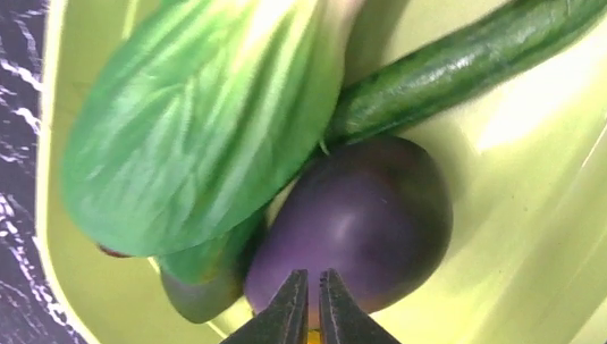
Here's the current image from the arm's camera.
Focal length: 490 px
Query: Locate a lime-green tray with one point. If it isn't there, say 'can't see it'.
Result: x=563, y=224
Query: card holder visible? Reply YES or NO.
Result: NO.
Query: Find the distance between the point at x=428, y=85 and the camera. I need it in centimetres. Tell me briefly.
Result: Estimated at 21.4 centimetres.
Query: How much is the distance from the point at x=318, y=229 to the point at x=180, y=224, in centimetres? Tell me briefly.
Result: ~5.7 centimetres
